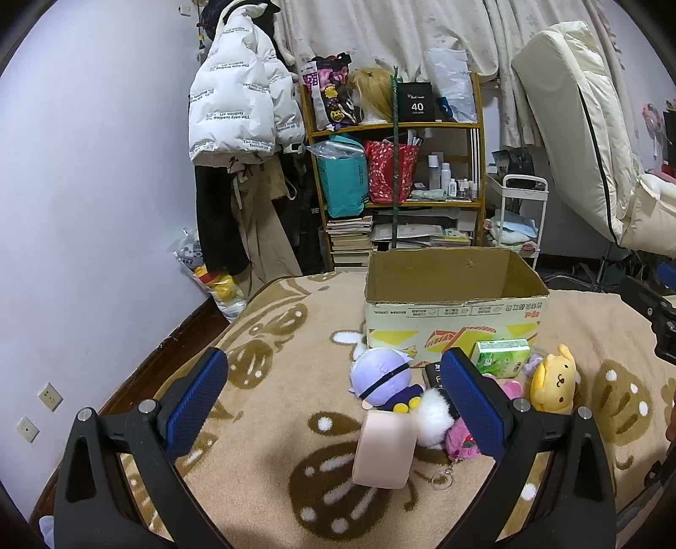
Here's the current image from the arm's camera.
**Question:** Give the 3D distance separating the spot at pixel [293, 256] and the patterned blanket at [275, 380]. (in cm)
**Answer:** Best guess: 82.9 centimetres.

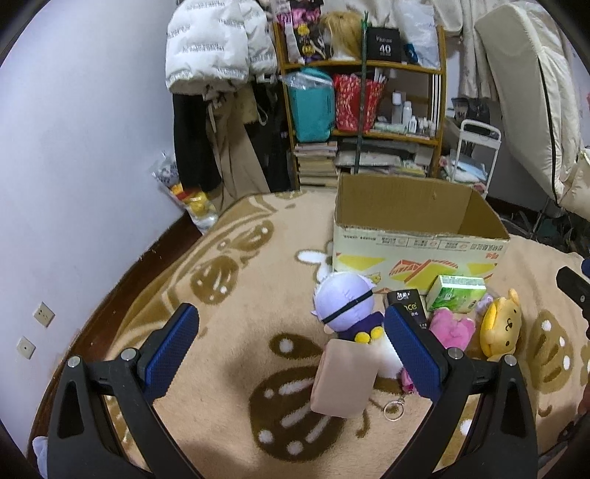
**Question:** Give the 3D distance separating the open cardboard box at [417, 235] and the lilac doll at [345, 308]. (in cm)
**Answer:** Best guess: 11.1 centimetres.

